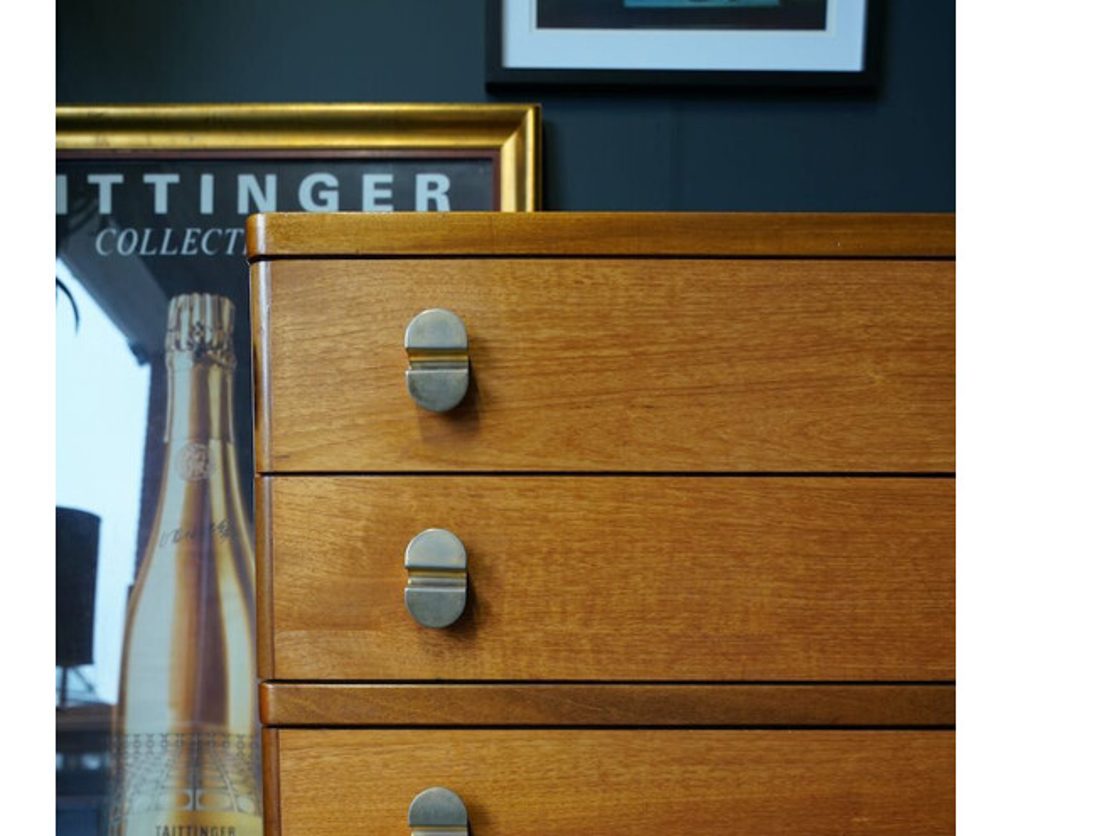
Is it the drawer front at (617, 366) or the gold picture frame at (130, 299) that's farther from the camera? gold picture frame
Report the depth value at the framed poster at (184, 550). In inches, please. 60.0
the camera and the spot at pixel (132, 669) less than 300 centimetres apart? yes
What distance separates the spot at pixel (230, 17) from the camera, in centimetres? 149.3
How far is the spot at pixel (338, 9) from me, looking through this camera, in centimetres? 149.0
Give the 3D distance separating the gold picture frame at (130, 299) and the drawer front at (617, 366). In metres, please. 0.606
